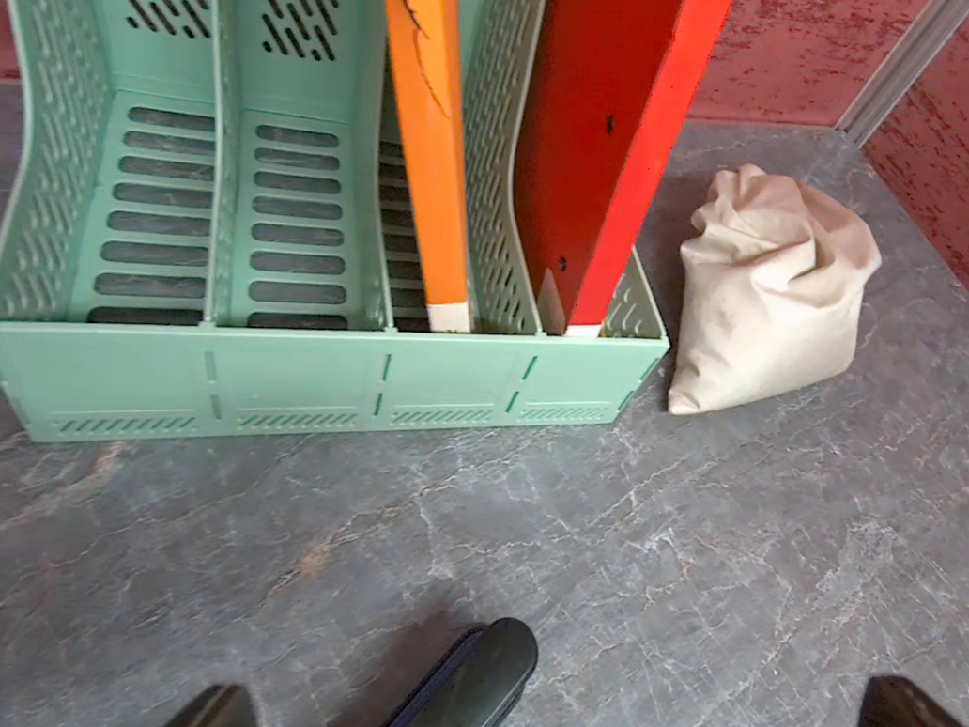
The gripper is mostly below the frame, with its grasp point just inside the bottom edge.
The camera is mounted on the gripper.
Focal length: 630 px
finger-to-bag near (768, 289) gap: 37.0 cm.
